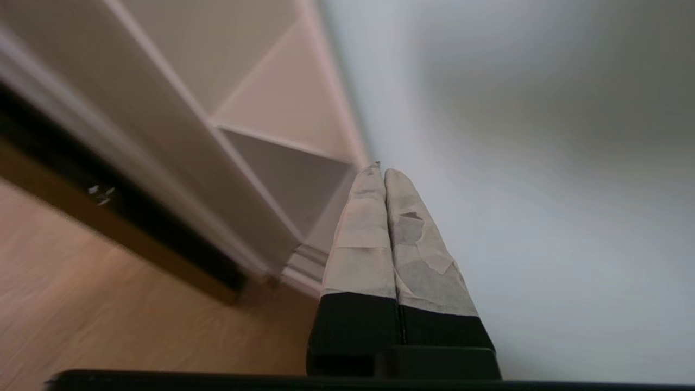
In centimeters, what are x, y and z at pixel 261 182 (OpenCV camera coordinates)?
(-18.3, -3.1, 72.7)

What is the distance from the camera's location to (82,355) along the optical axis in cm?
100.8

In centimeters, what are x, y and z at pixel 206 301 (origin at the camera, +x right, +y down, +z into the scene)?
(-41.3, 30.0, 100.3)

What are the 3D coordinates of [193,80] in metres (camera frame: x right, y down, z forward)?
(-0.242, -0.181, 0.538)

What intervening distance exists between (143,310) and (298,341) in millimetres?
512

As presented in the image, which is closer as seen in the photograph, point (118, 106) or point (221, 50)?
point (118, 106)

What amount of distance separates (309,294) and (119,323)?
0.596m

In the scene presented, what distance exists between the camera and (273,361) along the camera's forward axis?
0.864m

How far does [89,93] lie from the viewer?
43.9cm

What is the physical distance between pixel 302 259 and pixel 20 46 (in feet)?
2.213

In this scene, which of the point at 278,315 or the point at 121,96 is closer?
the point at 121,96

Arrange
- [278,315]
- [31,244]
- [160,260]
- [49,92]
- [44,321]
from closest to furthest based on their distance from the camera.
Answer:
[49,92]
[160,260]
[278,315]
[44,321]
[31,244]

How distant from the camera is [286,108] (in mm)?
531

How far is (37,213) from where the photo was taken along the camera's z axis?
1402mm

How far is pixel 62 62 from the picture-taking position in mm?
409

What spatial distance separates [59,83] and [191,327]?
2.455 feet

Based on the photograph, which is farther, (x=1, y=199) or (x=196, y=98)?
(x=1, y=199)

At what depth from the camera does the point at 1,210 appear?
1.474 metres

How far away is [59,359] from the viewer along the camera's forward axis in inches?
40.18

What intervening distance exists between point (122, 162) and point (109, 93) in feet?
0.513

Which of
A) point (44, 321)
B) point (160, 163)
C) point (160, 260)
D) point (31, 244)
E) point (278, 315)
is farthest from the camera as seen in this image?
point (31, 244)

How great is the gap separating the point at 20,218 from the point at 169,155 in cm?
137.7

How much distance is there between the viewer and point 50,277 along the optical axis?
120.8 cm
